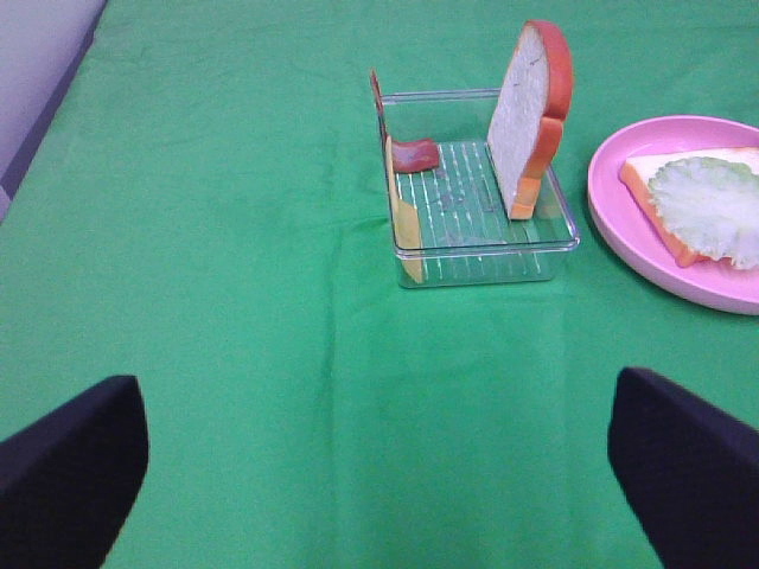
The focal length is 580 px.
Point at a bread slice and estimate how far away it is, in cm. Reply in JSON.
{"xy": [525, 130], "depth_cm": 44.4}
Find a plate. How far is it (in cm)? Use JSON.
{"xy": [720, 287], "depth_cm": 43.6}
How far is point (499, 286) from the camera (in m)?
0.448
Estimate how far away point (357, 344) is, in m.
0.414
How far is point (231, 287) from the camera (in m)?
0.446
